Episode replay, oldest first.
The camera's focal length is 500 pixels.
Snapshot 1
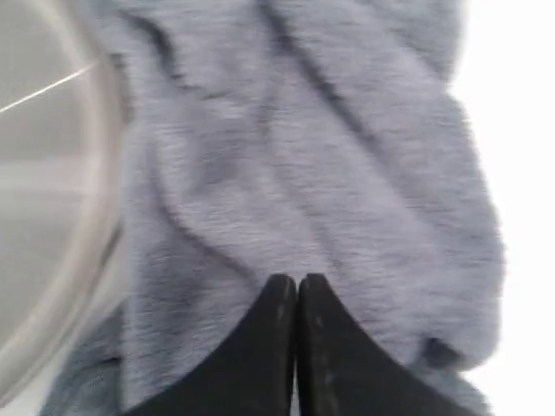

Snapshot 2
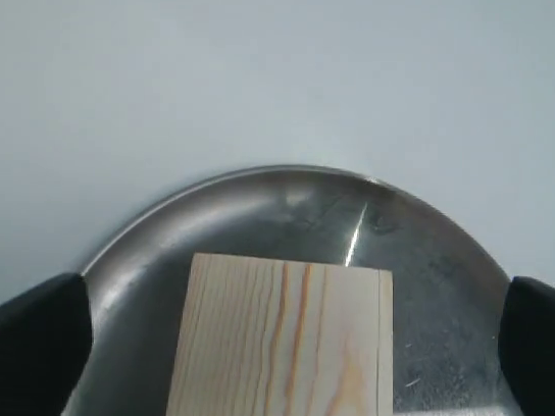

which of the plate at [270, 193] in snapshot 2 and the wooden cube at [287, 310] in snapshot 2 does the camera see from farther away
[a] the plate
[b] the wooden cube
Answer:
a
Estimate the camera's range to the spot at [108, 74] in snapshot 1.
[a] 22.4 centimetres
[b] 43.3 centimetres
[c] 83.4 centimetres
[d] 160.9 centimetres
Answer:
a
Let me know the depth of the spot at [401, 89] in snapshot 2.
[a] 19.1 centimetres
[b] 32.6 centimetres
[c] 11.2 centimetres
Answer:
b
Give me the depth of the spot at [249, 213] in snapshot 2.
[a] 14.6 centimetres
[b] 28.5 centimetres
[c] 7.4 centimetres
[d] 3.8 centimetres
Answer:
b
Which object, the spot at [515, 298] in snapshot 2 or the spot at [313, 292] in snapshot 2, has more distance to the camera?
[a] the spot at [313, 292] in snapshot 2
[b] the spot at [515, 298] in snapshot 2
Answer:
a
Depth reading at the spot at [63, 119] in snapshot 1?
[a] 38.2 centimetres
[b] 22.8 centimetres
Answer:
b
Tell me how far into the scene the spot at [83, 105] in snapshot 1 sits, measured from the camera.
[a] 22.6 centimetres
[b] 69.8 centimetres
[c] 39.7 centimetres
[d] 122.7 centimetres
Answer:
a
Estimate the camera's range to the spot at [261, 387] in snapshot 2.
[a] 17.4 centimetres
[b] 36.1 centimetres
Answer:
a
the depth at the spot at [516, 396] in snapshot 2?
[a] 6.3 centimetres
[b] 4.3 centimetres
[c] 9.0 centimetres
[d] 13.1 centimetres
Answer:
c
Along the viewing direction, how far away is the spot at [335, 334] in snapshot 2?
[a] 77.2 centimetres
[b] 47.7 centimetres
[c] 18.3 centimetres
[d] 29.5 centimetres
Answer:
c
